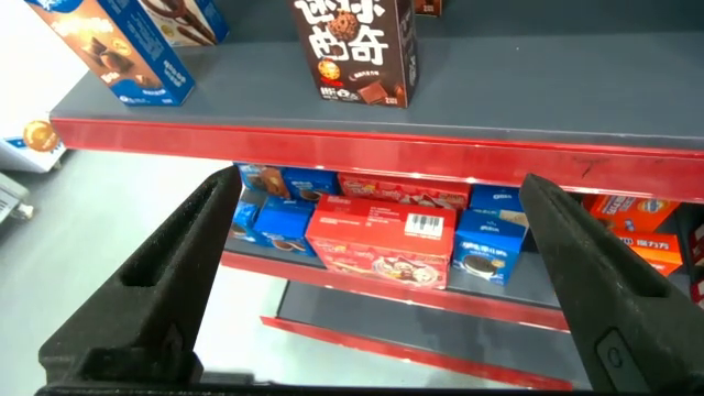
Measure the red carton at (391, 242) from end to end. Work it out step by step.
Actual size ≈ 23.7 cm
Edges: (307, 232), (451, 250)
Apparent size = √((451 − 307)² + (250 − 232)²) = 145 px
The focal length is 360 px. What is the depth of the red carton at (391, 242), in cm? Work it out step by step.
Distance = focal length × actual size / apparent size = 360 × 23.7 / 145 = 58.8 cm
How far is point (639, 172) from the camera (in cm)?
27.2
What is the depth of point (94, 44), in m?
0.354
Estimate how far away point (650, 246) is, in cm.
46.1
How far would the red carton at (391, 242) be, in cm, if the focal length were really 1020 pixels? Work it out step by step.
Distance = focal length × actual size / apparent size = 1020 × 23.7 / 145 = 166.7 cm
